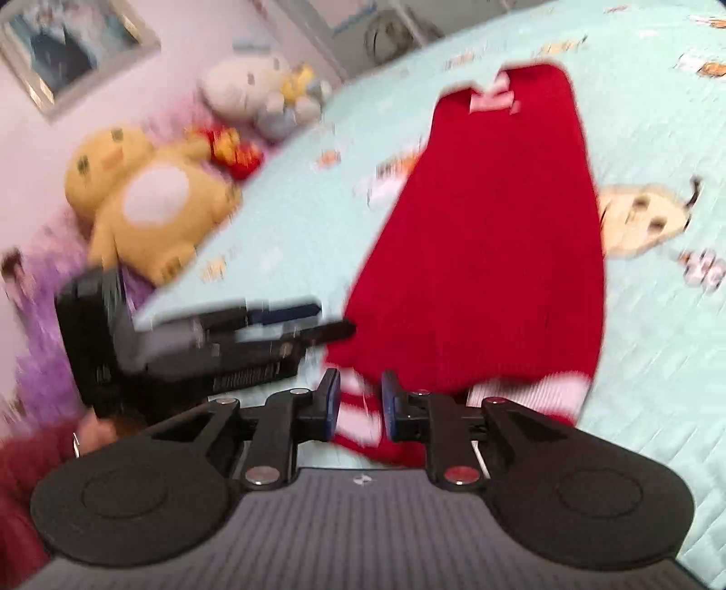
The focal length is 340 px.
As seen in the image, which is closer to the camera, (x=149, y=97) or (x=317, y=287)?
(x=317, y=287)

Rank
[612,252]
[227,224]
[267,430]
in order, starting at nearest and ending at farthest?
[267,430], [612,252], [227,224]

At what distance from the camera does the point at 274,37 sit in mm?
1811

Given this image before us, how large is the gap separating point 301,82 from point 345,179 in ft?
3.443

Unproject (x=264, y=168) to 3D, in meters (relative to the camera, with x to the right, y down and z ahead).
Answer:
(-0.397, -0.518, 1.221)

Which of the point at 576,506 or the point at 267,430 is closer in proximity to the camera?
the point at 576,506

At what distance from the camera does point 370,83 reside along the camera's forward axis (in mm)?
1230

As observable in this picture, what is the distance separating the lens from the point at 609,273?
188 millimetres

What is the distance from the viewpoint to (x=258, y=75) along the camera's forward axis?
4.025 ft

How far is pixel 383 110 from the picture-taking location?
30.83 inches

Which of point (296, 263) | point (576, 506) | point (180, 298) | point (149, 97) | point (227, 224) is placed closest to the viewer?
point (576, 506)

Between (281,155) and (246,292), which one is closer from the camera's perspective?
(246,292)

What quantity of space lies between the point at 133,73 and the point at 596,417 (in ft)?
6.509

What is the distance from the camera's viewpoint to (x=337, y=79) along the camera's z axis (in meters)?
2.300

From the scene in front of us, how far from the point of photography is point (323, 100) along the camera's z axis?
1.359 meters

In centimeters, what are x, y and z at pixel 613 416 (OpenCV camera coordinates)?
(13.4, 6.3, 13.7)

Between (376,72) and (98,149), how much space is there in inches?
50.14

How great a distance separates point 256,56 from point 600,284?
1.723m

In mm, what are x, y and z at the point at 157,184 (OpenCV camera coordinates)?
(-644, -358, 855)

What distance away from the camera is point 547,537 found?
4.1cm

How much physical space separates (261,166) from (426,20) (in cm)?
170.1

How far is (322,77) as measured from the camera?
2176 mm

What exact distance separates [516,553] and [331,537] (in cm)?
3.1
